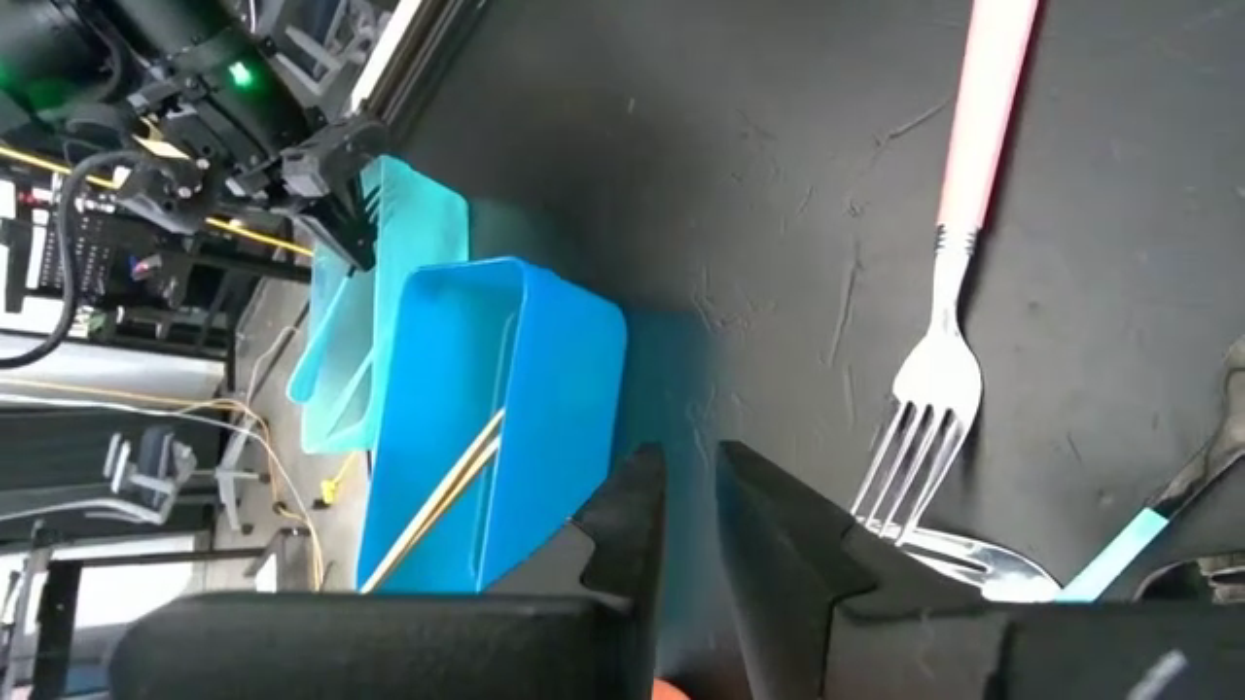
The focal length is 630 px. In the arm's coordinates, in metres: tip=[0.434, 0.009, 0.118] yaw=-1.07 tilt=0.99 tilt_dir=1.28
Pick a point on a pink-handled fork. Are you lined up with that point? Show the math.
Pink-handled fork: at (948, 292)
Spot straight below the gripper: (957, 496)
Gap right in the picture ≈ 0.010 m
Gap up in the picture ≈ 0.060 m
Picture right, in the arm's axes = (cos(yaw), sin(yaw)) = (cos(-1.07), sin(-1.07)) = (0.480, -0.877)
Picture up, in the arm's axes = (-sin(yaw), cos(yaw)) = (0.877, 0.480)
Move = gap right × picture right + gap up × picture up = 0.010 × (0.480, -0.877) + 0.060 × (0.877, 0.480) = (0.057, 0.020) m
New position = tip + move = (0.434, 0.009) + (0.057, 0.020) = (0.491, 0.029) m
Length of the move = √(0.057² + 0.020²) = 0.060 m
Lined up (within 0.02 m)? 0.060 ≥ 0.02, so no
